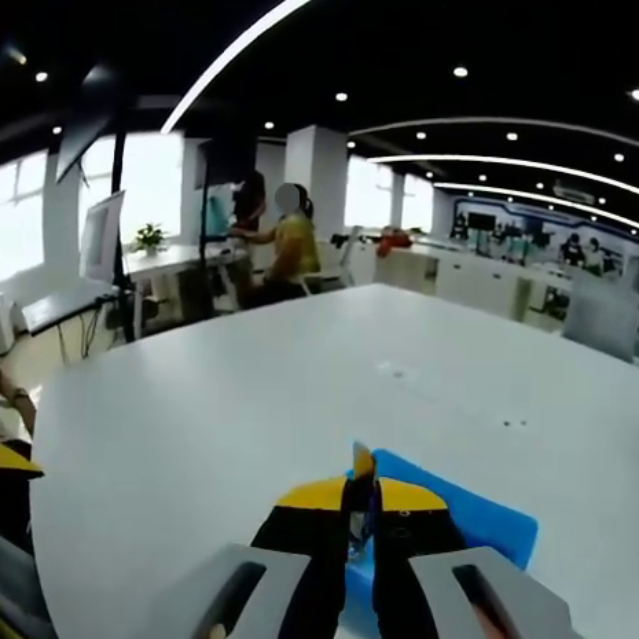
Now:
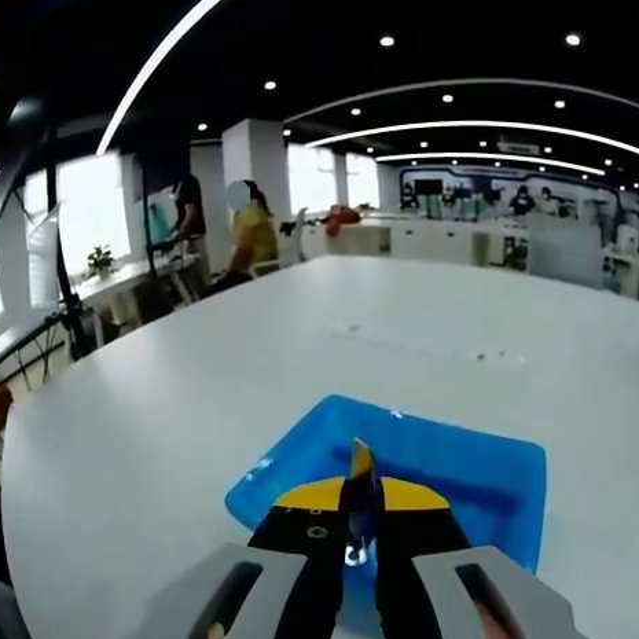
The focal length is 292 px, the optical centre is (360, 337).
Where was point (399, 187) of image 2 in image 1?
[452, 216]
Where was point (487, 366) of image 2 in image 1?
[506, 432]
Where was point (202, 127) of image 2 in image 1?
[269, 125]
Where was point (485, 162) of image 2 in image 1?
[539, 204]
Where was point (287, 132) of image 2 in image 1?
[352, 144]
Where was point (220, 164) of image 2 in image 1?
[282, 164]
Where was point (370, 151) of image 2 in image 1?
[429, 176]
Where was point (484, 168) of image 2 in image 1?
[537, 209]
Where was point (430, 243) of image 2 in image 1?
[475, 282]
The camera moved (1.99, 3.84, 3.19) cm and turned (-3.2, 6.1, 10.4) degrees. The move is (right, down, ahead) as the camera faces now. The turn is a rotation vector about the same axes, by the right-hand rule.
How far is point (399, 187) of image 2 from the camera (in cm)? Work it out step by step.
In image 1: (452, 216)
Lens distortion: too large to triangulate
Estimated depth ≈ 526.1 cm
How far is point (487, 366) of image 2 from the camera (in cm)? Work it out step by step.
In image 1: (506, 432)
Lens distortion: too large to triangulate
Estimated depth ≈ 34.7 cm
